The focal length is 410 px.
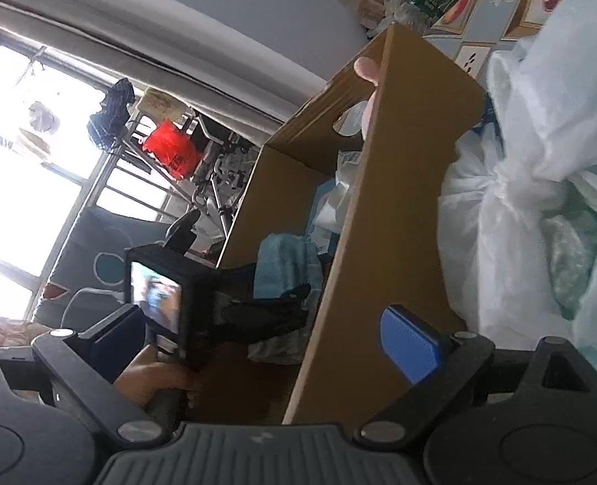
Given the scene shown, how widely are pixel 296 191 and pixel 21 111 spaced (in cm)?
270.7

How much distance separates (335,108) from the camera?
46.7cm

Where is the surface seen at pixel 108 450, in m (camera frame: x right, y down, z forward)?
(-0.030, 0.034, 0.056)

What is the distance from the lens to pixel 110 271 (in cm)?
227.1

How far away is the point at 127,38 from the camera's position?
1.489 metres

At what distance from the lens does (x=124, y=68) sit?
1.557m

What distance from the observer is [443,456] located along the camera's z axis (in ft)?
0.172

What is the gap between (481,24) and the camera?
40.9cm

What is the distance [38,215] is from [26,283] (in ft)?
1.562

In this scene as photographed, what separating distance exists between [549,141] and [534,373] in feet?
0.390

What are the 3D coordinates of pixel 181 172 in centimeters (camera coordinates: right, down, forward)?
(-63.7, -38.3, 217.9)

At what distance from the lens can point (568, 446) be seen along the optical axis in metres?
0.050

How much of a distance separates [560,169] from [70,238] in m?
2.561

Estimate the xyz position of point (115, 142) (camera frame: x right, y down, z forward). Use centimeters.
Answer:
(-108.3, -59.3, 223.7)

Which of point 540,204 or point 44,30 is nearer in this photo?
point 540,204

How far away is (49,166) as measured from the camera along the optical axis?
2432mm

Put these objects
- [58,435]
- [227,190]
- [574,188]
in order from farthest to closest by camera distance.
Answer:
[227,190] → [574,188] → [58,435]

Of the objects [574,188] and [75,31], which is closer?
[574,188]

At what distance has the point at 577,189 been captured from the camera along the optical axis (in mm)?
145

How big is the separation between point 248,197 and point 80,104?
2594 millimetres

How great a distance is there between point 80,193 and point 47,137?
454 mm

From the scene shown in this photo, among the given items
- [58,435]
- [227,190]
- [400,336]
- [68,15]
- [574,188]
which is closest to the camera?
[58,435]

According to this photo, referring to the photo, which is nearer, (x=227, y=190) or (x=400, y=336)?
(x=400, y=336)
